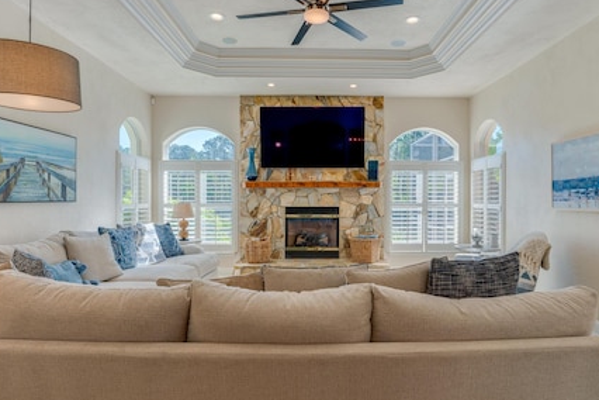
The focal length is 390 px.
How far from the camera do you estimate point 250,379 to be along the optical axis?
1.49 metres

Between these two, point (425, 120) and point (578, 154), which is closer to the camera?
point (578, 154)

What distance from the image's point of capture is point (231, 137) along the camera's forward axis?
21.7 feet

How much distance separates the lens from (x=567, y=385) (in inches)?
59.3

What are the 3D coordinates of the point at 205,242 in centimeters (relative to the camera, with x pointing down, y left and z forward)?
(73, 157, 671)

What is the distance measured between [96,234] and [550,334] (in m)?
4.20

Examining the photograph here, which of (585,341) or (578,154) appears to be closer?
(585,341)

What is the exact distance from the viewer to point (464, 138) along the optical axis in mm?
6506

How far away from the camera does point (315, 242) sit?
6.57 meters

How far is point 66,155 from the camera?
14.0 feet

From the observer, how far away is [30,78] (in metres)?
1.60

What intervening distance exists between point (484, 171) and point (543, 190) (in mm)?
1644

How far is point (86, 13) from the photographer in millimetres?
3704

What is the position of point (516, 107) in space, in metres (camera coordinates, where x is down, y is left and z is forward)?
(-1.19, -2.82, 4.97)

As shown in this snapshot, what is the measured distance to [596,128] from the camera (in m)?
3.54

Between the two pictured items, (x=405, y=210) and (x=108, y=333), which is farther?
(x=405, y=210)

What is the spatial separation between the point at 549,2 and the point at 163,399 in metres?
4.02

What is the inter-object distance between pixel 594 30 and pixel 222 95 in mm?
4999

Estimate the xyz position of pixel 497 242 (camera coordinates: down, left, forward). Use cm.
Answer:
(63, -289, 559)

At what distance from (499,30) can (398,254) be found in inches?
150

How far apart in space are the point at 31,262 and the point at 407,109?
562cm

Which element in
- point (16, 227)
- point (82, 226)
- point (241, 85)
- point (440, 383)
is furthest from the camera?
point (241, 85)

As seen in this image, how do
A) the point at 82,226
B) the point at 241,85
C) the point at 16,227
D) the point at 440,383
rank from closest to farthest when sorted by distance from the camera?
1. the point at 440,383
2. the point at 16,227
3. the point at 82,226
4. the point at 241,85
